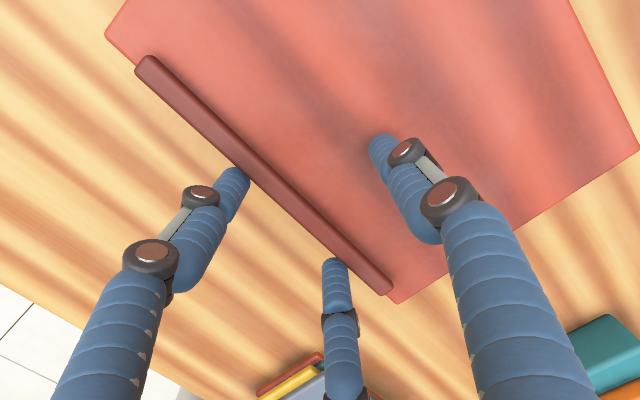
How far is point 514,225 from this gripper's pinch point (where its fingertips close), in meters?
0.116

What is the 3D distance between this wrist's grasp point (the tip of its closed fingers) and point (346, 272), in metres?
0.043

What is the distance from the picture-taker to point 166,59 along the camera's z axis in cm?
14.5

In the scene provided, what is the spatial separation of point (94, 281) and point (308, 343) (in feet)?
0.651

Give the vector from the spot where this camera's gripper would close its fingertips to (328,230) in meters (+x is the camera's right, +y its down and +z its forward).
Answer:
(0.006, 0.011, 0.010)

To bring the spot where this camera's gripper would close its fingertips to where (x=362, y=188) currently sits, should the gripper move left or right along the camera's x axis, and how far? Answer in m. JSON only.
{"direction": "right", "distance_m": 0.024}

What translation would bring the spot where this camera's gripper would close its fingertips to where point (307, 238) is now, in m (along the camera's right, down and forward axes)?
(-0.009, 0.025, 0.090)

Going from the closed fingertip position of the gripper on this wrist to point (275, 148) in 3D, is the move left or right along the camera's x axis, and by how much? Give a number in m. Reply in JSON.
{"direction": "left", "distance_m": 0.022}

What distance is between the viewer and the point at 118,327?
71mm

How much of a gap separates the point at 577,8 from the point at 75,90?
12.29 inches

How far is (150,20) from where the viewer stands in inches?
5.45

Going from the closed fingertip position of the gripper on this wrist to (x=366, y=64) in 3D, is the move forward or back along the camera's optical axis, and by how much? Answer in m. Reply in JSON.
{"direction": "back", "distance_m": 0.020}

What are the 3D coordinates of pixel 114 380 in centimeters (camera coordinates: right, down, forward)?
(-4.0, 3.5, 6.2)

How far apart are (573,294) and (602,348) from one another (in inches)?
1.93

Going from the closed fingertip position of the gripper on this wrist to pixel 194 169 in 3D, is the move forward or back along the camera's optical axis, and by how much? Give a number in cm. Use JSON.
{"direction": "forward", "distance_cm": 6.3}

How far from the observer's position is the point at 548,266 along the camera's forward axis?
0.272 meters

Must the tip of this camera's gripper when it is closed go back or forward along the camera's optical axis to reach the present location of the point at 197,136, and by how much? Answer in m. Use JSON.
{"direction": "forward", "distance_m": 0.053}

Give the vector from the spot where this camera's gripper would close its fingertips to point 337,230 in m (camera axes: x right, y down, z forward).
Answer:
(0.011, 0.011, 0.015)

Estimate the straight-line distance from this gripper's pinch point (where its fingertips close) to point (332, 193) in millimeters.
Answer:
15

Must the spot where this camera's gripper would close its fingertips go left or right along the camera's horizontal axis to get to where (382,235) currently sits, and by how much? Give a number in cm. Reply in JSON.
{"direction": "right", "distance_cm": 3.8}
